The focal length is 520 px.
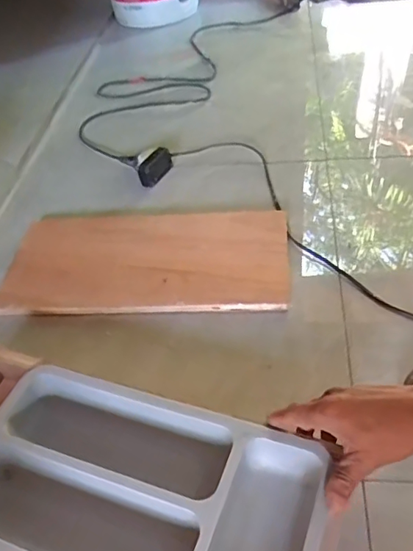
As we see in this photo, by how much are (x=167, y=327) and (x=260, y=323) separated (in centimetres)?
12.8

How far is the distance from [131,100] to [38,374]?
83.7cm

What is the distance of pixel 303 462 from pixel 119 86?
107.2cm

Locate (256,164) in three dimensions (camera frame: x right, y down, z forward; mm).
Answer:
(94, -210, 973)

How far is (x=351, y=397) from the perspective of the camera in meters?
0.465

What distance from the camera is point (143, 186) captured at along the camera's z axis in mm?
974

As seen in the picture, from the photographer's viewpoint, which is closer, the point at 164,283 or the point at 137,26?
the point at 164,283

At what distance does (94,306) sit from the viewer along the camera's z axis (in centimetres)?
75.4

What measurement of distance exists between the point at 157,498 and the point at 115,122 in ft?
3.082

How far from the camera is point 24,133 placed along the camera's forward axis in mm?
1167

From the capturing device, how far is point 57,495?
0.549m

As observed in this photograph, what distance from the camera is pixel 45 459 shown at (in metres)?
0.531

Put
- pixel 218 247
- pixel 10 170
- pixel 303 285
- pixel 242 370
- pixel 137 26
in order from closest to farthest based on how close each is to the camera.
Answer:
pixel 242 370, pixel 303 285, pixel 218 247, pixel 10 170, pixel 137 26

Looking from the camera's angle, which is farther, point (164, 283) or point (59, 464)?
point (164, 283)

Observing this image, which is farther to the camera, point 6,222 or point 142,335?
point 6,222

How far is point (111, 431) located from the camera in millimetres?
609

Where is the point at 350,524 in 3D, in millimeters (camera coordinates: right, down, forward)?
(139, 240, 496)

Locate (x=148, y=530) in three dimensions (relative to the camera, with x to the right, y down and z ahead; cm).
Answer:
(-5.7, 25.1, 50.7)

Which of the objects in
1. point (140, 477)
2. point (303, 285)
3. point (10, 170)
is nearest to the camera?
point (140, 477)

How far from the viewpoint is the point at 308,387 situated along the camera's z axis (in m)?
0.627

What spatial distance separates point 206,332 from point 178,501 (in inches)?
9.90

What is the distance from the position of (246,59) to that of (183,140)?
458 millimetres

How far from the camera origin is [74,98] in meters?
1.225
